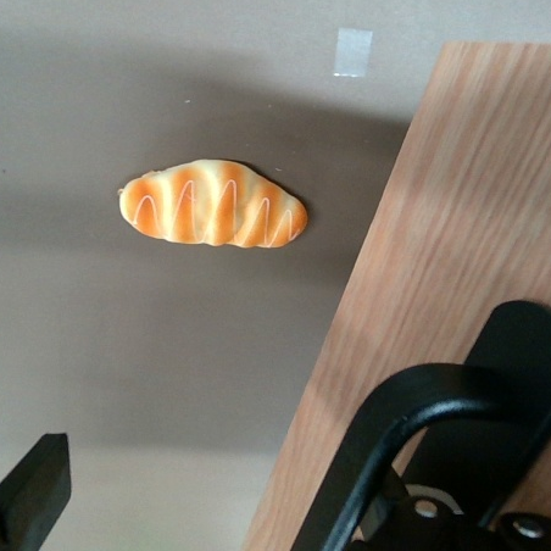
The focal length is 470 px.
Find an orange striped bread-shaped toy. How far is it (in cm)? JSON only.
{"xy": [212, 204], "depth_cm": 32.2}
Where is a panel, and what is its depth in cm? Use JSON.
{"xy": [480, 209], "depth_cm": 13.3}
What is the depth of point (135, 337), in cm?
40.1
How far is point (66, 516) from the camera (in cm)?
48.1
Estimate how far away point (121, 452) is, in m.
0.455
